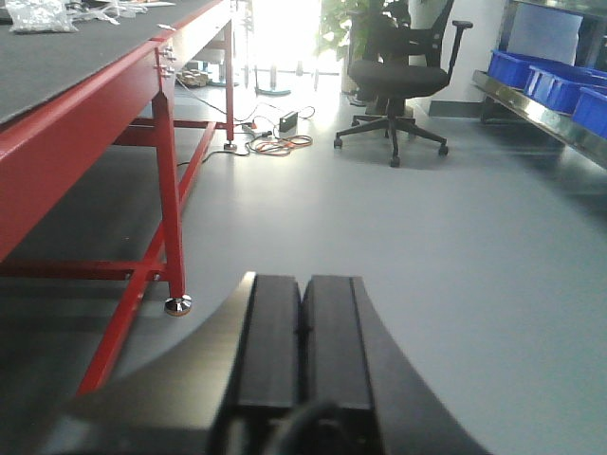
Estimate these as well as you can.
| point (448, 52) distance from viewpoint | 3.14 m |
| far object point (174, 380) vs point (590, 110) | point (590, 110) |
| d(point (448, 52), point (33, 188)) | 3.11 m |
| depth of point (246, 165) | 2.39 m |
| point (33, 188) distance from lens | 0.49 m |
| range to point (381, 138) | 2.83 m |
